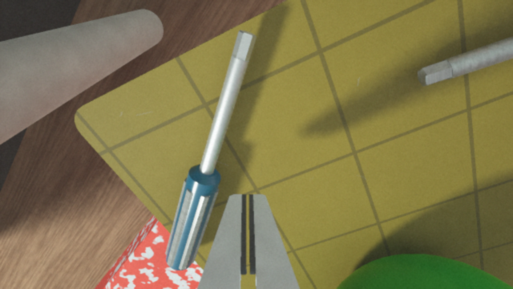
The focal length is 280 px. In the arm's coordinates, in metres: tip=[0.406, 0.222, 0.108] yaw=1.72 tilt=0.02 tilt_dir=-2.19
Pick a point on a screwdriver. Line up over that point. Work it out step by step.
Screwdriver: at (205, 173)
Going straight down, the gripper lands at: (247, 166)
Offset right in the image ≈ -0.022 m
Offset up in the image ≈ 0.004 m
Image right, in the arm's axes = (cos(yaw), sin(yaw)) = (cos(1.72), sin(1.72)) = (-0.149, 0.989)
Image up, in the arm's axes = (-sin(yaw), cos(yaw)) = (-0.989, -0.149)
Move = offset right × image right + offset up × image up = -0.022 × (-0.149, 0.989) + 0.004 × (-0.989, -0.149) = (-0.001, -0.022) m
Goal = tip + move = (0.406, 0.222) + (-0.001, -0.022) = (0.405, 0.200) m
Length of the move = √((-0.001)² + (-0.022)²) = 0.022 m
Lined up before moving (within 0.02 m)? 0.022 ≥ 0.02, so no
